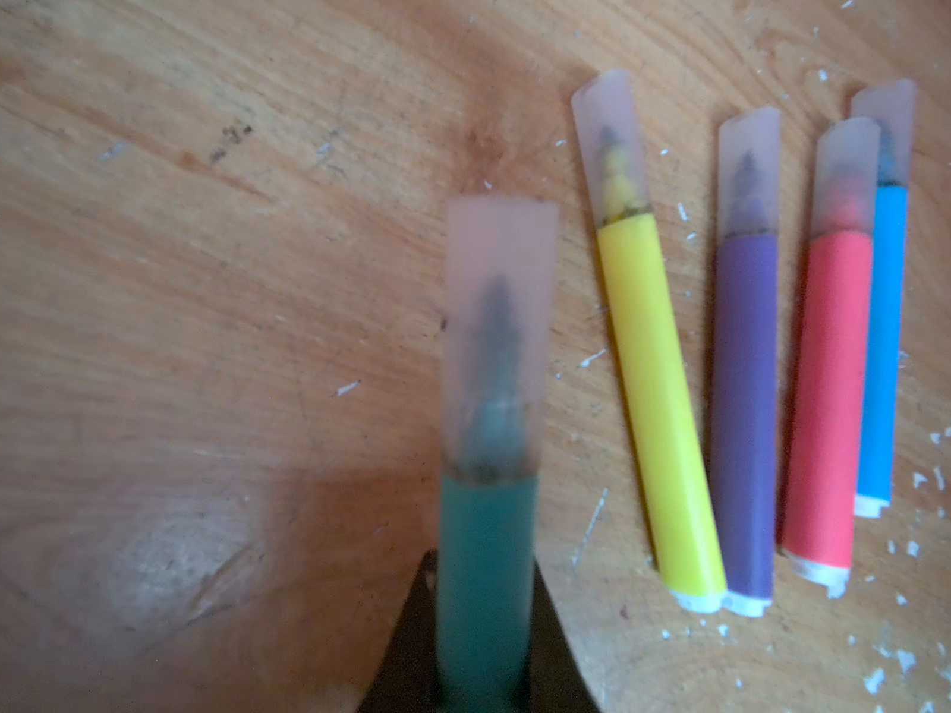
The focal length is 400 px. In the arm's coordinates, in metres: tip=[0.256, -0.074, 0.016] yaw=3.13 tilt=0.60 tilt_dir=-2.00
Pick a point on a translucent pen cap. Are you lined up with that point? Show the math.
Translucent pen cap: pixel (884, 102)
Spot straight below the gripper: (465, 574)
Error right in the image ≈ 0.147 m
Error up in the image ≈ 0.129 m
Image right, in the arm's axes = (cos(yaw), sin(yaw)) = (cos(3.13), sin(3.13)) = (-1.000, 0.012)
Image up, in the arm's axes = (-sin(yaw), cos(yaw)) = (-0.012, -1.000)
Move = error right · image right + error up · image up = 0.147 · (-1.000, 0.012) + 0.129 · (-0.012, -1.000) = (-0.149, -0.127) m
New position = tip + move = (0.256, -0.074) + (-0.149, -0.127) = (0.107, -0.201) m
Length of the move = √((-0.149)² + (-0.127)²) = 0.196 m
Lined up (within 0.02 m)? 0.196 ≥ 0.02, so no
